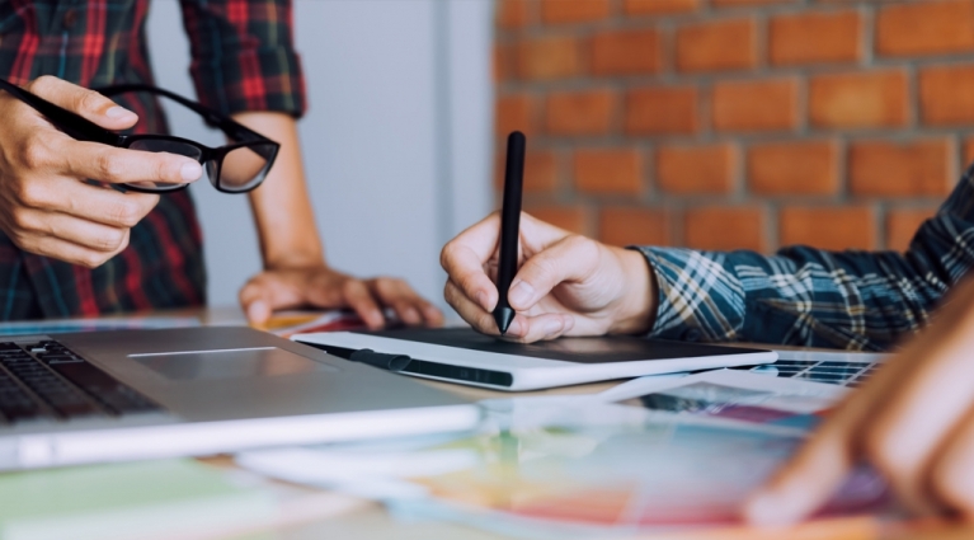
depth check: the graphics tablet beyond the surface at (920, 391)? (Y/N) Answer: Y
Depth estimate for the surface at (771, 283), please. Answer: Roughly 1277mm
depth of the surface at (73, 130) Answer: Roughly 1120mm
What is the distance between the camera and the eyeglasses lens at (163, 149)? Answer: Roughly 1142mm
